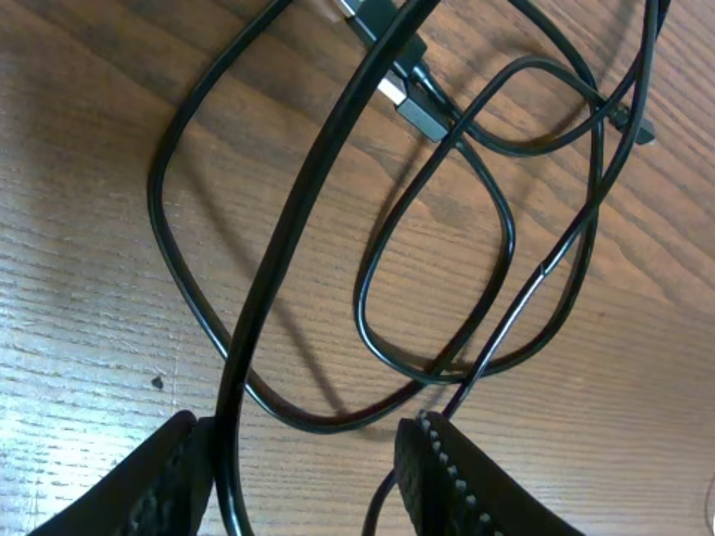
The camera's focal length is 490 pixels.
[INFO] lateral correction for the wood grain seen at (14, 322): Left.
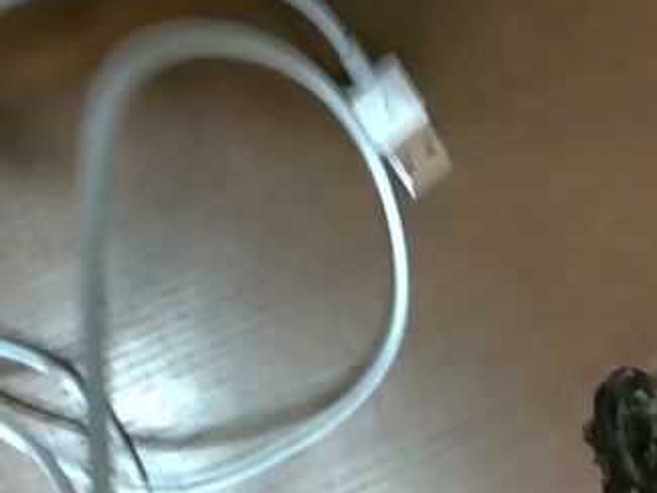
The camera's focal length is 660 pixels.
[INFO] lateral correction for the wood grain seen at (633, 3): Right.
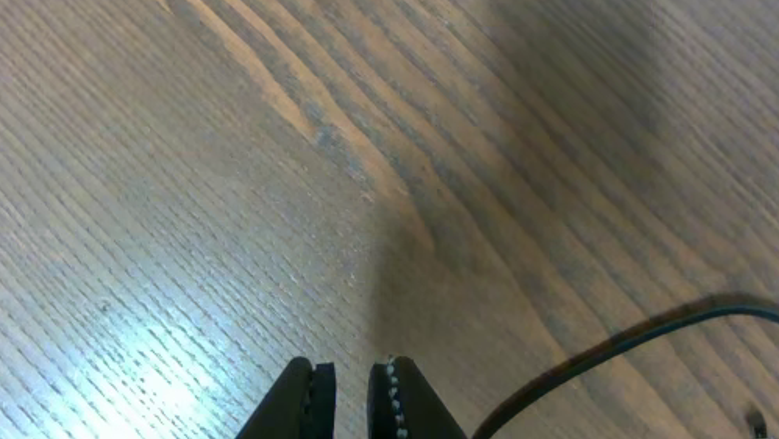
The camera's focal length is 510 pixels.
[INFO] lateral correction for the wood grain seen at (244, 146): Left.
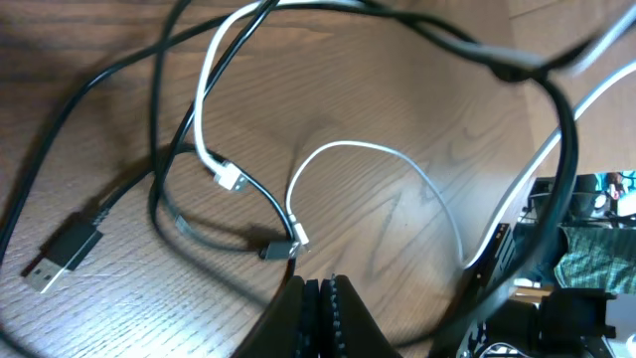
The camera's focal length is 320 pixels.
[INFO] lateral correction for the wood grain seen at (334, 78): Right.
